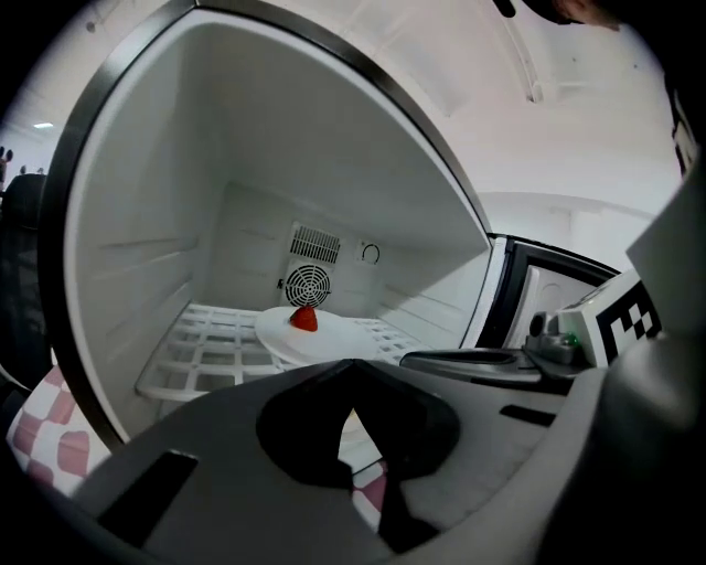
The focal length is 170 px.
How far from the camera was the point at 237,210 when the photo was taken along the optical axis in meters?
0.195

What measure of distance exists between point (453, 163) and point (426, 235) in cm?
14.2

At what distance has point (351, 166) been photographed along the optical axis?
4.78 inches

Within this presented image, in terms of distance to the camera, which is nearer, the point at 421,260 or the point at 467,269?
the point at 467,269

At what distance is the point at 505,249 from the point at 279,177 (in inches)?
12.71

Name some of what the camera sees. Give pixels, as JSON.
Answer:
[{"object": "white wire shelf", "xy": [211, 348]}, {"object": "white plate", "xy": [332, 337]}]

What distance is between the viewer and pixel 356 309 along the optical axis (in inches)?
14.34

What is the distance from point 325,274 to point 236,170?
205 millimetres

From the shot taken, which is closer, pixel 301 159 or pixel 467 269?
pixel 301 159

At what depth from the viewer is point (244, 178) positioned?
0.168 m

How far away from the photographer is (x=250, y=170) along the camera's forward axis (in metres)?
0.148

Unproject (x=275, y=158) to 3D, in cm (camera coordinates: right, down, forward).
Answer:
(-7.0, -11.2, 12.3)

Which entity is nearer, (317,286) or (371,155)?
(371,155)

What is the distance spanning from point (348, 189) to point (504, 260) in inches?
9.66

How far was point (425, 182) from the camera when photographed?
0.389ft

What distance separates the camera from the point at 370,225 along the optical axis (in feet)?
0.895

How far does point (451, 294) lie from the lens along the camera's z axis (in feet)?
0.836

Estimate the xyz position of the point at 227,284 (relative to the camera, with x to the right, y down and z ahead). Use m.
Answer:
(-0.184, 0.004, 0.212)
